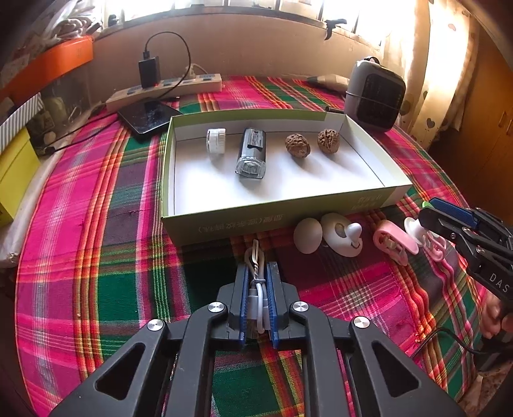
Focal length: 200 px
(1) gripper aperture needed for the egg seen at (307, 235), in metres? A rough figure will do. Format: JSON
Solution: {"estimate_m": 0.02}
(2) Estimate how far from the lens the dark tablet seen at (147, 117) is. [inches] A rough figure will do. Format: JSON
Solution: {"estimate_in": 9}
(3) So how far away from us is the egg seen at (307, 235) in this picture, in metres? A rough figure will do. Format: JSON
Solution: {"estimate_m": 0.13}
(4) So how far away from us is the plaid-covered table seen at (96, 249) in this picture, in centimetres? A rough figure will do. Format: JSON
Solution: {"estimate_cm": 13}
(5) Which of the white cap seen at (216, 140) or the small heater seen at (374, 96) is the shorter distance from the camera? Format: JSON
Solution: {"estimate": "white cap"}
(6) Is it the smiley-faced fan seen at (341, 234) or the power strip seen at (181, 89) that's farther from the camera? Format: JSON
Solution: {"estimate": "power strip"}
